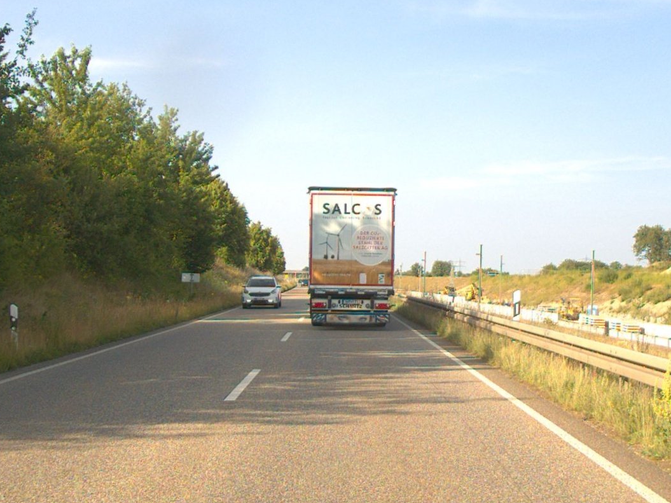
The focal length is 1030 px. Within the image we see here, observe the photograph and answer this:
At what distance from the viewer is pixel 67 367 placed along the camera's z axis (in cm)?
1808

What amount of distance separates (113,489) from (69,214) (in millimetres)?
33312

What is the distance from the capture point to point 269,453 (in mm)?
9086

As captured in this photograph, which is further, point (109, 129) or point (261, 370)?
point (109, 129)

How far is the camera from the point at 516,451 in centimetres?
918

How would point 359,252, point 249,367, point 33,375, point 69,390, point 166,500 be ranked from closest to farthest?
point 166,500, point 69,390, point 33,375, point 249,367, point 359,252

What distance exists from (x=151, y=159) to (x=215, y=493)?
47242mm

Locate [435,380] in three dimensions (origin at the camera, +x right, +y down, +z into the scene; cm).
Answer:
(154, 190, 1574)

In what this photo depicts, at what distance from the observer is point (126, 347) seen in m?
23.4

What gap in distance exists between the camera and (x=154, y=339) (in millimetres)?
26083

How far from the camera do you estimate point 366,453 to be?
9152 mm

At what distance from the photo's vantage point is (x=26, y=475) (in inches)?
320

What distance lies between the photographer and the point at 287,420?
1129 cm

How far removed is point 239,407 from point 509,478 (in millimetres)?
4895

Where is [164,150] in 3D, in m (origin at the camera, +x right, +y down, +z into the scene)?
(-8.73, -4.92, 52.95)

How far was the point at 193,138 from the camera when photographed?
198ft

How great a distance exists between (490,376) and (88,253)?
27.5 meters

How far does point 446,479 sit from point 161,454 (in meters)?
2.56

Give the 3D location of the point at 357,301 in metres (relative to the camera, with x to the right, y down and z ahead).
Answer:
(0.73, 1.53, 33.10)

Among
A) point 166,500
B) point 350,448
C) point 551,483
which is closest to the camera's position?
point 166,500

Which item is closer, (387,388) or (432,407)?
(432,407)

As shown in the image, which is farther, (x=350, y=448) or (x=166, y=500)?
(x=350, y=448)

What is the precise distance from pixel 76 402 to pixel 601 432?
6538 millimetres
